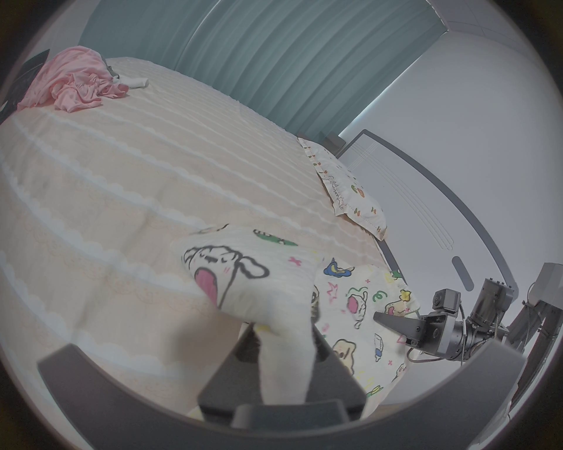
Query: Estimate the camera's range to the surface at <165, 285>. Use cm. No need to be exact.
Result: about 11 centimetres
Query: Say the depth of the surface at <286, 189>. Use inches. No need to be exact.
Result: about 15 inches
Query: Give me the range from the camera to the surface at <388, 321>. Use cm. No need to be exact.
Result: about 15 centimetres
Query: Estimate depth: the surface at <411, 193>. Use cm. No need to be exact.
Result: about 65 centimetres
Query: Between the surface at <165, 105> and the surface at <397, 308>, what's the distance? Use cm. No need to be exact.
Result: about 67 centimetres
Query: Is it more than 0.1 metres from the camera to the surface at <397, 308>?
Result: yes
